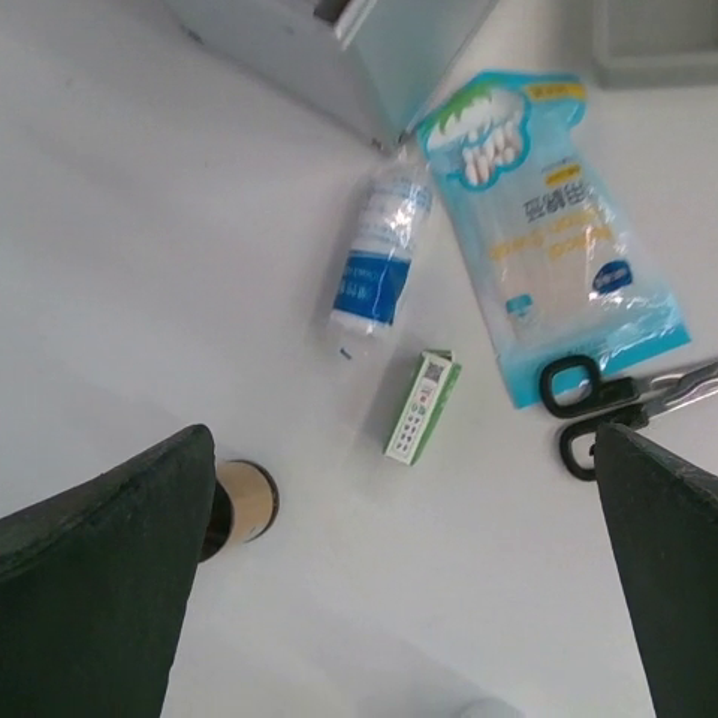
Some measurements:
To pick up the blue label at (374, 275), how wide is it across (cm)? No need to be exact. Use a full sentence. Side to side, the width of the blue label at (374, 275) is about 3 centimeters.
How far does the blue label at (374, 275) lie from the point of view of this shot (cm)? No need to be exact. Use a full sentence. In camera coordinates, the blue label at (374, 275) has a depth of 33 centimeters.
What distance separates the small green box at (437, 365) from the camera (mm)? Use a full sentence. In this image, the depth of the small green box at (437, 365) is roughly 315 millimeters.
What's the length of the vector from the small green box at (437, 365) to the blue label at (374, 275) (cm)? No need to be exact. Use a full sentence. The blue label at (374, 275) lies at a distance from the small green box at (437, 365) of about 6 centimeters.
